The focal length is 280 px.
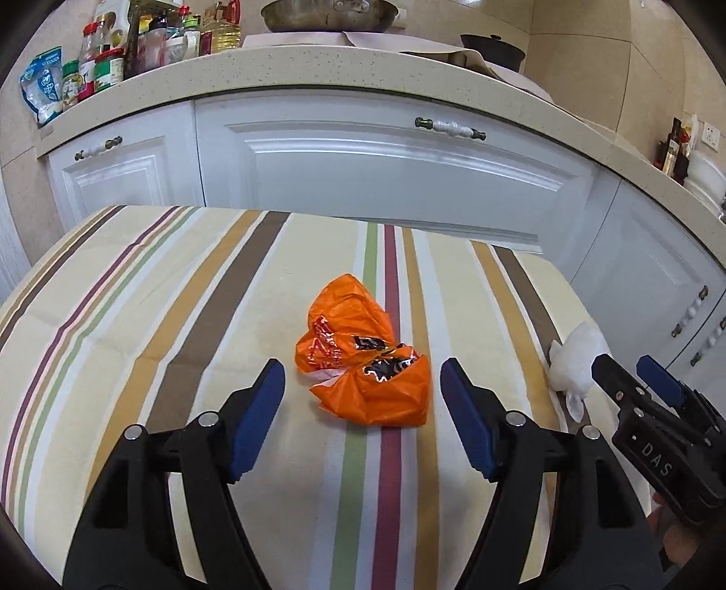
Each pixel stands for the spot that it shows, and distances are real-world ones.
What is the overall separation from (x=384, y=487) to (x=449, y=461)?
0.134 ft

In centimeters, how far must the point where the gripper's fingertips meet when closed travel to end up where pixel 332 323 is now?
3.0

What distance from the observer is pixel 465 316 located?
0.228 m

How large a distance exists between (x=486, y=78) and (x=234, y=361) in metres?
0.473

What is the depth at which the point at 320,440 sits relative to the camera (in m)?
0.140

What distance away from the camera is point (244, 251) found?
0.264 meters

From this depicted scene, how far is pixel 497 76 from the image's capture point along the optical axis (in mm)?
331

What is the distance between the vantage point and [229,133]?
337 millimetres

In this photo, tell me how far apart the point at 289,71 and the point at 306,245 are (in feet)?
0.812

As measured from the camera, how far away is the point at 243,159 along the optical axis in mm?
372

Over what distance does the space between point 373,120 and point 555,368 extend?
1.251 feet

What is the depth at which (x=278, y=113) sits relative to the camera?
32.8 cm

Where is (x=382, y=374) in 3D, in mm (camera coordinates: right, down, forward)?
(9, 40, 135)

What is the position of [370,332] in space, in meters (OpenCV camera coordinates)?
(0.003, 0.021, 0.149)

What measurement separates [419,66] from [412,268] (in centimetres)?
29.0

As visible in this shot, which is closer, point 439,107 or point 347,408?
point 347,408

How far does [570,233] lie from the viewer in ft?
1.793

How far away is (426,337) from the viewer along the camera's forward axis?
20.6 centimetres

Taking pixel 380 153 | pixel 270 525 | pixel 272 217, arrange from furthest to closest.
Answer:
pixel 380 153 → pixel 272 217 → pixel 270 525

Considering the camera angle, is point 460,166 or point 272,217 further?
point 460,166

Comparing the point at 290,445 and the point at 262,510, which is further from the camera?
the point at 290,445

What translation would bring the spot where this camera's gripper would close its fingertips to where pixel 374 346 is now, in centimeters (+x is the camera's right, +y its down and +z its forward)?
(0.5, -0.8, 1.3)

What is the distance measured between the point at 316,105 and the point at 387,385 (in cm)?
37.6

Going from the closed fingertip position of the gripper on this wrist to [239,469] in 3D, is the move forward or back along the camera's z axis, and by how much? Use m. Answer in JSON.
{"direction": "back", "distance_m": 0.070}

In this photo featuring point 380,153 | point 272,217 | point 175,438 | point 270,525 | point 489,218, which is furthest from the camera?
point 489,218

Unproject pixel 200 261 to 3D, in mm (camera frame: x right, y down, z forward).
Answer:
(-163, -32, 244)

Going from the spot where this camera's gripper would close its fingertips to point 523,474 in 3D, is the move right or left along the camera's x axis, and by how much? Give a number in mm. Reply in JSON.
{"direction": "right", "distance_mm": 40}
